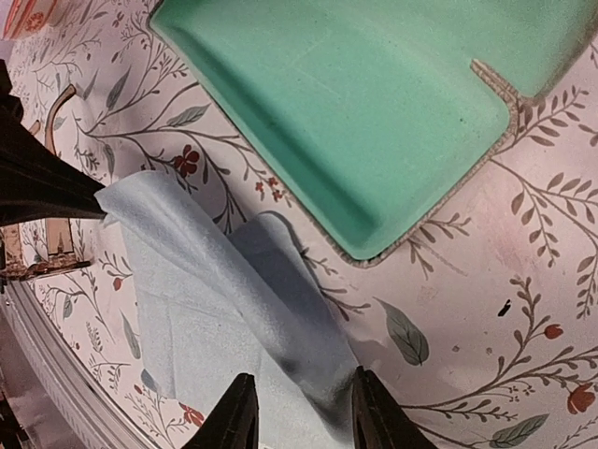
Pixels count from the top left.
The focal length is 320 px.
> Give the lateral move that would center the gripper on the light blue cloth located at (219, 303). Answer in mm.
left 36 millimetres
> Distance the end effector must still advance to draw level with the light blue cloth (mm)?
41 millimetres
